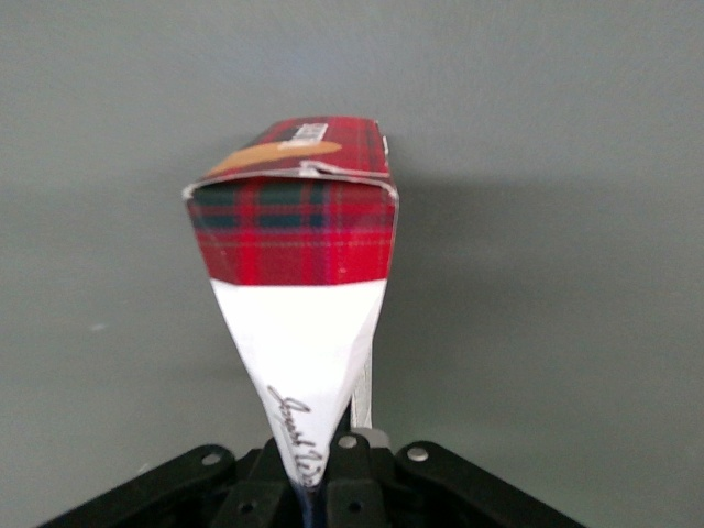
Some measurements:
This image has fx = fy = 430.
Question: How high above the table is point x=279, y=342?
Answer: 13.2 cm.

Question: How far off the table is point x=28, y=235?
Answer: 0.0 cm.

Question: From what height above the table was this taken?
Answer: 21.2 cm.

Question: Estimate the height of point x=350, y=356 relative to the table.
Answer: 13.1 cm.

